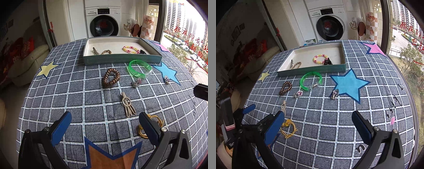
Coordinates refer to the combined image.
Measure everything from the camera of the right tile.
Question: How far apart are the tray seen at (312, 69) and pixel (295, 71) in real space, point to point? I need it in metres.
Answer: Roughly 0.071 metres.

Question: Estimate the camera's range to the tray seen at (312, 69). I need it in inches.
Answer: Roughly 11.0 inches.

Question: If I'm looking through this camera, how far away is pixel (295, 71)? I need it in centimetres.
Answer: About 29.9 centimetres from the camera.

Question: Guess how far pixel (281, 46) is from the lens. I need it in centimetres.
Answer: Estimated at 115.2 centimetres.

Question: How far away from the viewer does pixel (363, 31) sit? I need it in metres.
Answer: The camera is 0.800 metres from pixel (363, 31).

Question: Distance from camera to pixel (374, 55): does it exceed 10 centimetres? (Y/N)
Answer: Y

